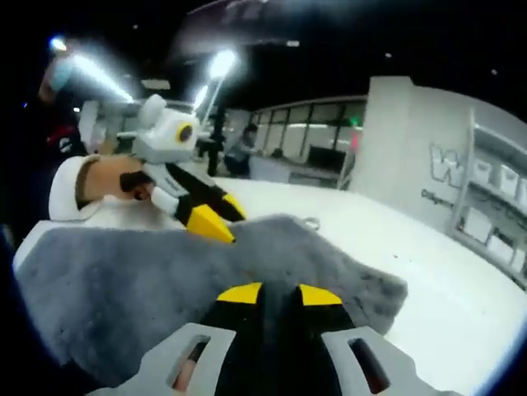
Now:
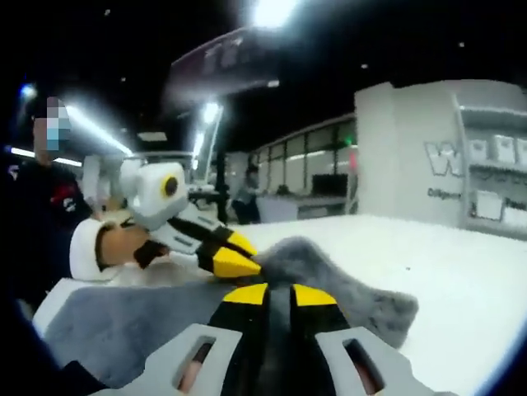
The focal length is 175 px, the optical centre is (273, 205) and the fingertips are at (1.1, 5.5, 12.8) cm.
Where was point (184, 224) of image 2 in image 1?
[180, 173]
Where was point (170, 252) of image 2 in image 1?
[155, 189]
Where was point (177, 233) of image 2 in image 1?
[169, 176]
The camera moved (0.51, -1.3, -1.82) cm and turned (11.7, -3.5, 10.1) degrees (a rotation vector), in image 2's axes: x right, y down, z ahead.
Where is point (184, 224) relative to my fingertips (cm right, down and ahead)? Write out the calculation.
In image 1: (180, 173)
Lens distortion: too large to triangulate
Depth by eye ≈ 22.0 cm
Right of the camera ≈ -12.4 cm
Down from the camera ≈ 2.8 cm
From the fingertips = (right, down, depth) - fingertips = (-12.4, 2.8, 22.0) - (1.1, 5.5, 12.8) = (-13.5, -2.7, 9.2) cm
Between the fingers? no
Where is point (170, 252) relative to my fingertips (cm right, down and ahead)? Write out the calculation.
In image 1: (155, 189)
Lens distortion: too large to triangulate
Depth by eye ≈ 17.5 cm
Right of the camera ≈ -12.2 cm
Down from the camera ≈ 5.6 cm
From the fingertips = (right, down, depth) - fingertips = (-12.2, 5.6, 17.5) - (1.1, 5.5, 12.8) = (-13.3, 0.1, 4.7) cm
Between the fingers? no
